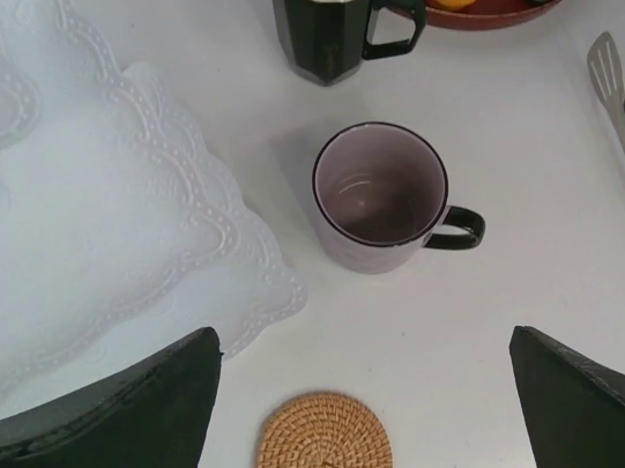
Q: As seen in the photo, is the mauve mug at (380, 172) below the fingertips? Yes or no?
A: no
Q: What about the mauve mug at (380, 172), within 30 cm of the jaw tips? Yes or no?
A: yes
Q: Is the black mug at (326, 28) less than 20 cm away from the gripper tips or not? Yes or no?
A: no
